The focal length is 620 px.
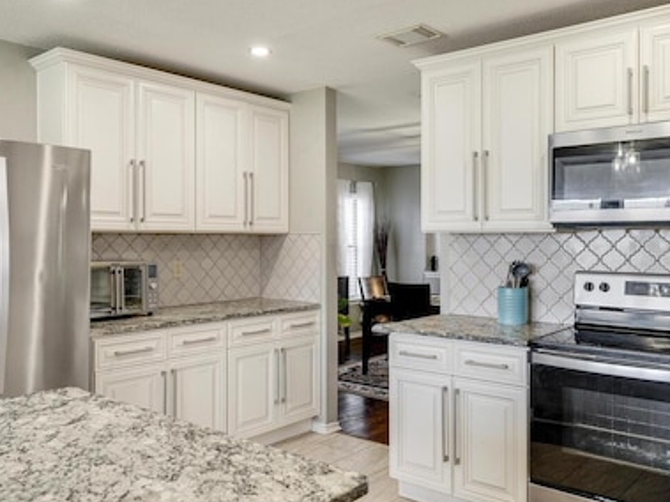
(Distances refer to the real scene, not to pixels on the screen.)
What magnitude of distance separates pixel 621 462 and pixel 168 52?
10.2ft

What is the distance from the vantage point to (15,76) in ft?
11.2

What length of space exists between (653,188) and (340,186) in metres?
5.77

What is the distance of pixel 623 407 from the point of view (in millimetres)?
2449

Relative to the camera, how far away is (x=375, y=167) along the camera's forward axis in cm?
900

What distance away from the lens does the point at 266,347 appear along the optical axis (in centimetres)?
403

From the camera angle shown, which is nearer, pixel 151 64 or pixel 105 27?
pixel 105 27

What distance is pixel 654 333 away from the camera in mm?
2843

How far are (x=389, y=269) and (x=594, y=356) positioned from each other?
21.4 ft

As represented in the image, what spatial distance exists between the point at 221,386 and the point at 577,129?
96.7 inches

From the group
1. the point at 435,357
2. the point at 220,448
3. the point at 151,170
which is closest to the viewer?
the point at 220,448

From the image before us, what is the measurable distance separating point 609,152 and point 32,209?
8.39ft

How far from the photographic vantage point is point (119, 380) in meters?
3.25

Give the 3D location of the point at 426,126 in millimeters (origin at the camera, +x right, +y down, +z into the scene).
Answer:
(507, -686, 3356)

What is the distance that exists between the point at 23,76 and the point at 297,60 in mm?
1525

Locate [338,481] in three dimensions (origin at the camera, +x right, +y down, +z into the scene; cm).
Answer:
(1, 43, 118)

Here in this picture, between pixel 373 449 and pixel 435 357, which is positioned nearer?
pixel 435 357

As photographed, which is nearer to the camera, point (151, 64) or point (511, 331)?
point (511, 331)

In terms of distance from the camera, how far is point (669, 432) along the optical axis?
234 cm

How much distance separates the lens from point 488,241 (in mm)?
3490

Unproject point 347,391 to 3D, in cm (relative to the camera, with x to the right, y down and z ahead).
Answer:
(12, 125, 557)

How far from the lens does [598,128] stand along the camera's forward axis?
9.06 ft

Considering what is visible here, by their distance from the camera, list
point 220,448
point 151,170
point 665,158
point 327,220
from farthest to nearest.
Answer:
point 327,220
point 151,170
point 665,158
point 220,448
